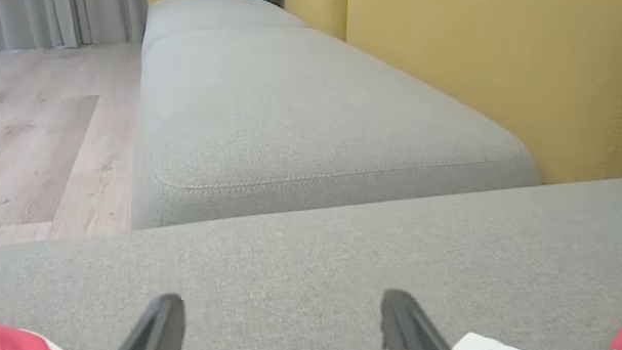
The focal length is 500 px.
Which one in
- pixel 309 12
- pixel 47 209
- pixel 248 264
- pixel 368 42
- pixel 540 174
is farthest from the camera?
pixel 309 12

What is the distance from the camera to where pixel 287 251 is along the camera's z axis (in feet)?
1.273

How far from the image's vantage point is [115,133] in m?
1.815

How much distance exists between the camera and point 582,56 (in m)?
0.714

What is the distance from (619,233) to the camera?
1.342 ft

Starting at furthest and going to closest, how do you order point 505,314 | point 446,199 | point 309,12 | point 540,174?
point 309,12 > point 540,174 > point 446,199 > point 505,314

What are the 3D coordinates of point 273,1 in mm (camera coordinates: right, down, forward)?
(-175, -768, 2403)

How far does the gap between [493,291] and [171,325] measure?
0.287 meters

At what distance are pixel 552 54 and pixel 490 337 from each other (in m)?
0.596

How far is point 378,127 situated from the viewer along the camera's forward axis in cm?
72.9

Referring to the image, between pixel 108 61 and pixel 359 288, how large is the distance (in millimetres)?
2973

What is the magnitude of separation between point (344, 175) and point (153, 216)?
0.806 feet

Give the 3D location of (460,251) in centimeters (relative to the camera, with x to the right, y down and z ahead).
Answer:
(11.3, 5.8, 38.2)

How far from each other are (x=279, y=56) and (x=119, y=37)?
2.826m

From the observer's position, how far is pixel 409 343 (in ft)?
0.280

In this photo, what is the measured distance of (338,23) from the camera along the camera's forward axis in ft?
5.654

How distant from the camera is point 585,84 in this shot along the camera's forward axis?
70.9 cm

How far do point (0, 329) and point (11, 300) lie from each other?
62mm

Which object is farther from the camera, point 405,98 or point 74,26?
point 74,26

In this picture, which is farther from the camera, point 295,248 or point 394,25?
point 394,25

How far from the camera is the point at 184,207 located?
59.9 centimetres

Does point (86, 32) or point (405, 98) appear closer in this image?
point (405, 98)

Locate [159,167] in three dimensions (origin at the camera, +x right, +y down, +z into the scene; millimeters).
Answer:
(-197, -10, 650)
